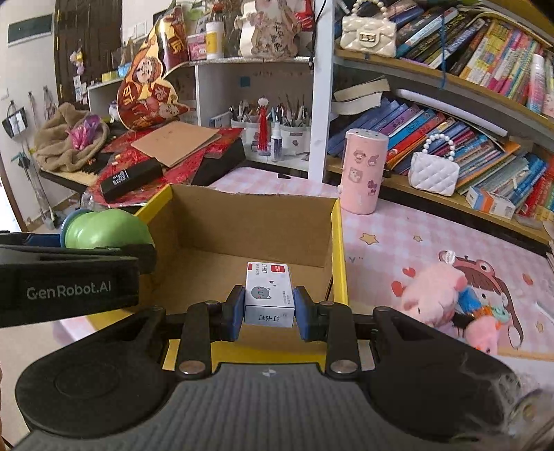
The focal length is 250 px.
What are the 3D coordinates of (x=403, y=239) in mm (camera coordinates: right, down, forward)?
(257, 17, 442)

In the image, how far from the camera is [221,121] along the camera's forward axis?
805 millimetres

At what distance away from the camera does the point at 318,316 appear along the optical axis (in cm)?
9.4

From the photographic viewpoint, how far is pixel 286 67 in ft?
2.550

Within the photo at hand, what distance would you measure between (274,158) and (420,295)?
573mm

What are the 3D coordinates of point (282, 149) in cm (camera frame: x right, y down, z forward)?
(4.6, -24.3, 75.1)

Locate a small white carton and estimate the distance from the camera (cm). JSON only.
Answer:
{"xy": [268, 295], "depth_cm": 12.5}

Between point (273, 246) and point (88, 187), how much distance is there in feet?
1.832

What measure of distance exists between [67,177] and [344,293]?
0.916 meters

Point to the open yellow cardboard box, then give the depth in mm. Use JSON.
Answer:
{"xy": [249, 222], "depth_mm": 371}

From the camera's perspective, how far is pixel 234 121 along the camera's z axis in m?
0.815

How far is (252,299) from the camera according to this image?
0.122 metres

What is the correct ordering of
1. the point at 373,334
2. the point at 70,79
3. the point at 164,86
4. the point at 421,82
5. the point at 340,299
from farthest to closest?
the point at 70,79 → the point at 164,86 → the point at 421,82 → the point at 340,299 → the point at 373,334

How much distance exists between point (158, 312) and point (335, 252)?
0.195 metres

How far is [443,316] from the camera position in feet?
0.831

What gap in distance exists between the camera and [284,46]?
20.05 inches

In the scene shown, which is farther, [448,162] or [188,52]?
[188,52]

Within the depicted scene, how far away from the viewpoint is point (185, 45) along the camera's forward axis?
25.78 inches

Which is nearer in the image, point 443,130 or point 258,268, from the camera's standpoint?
point 258,268
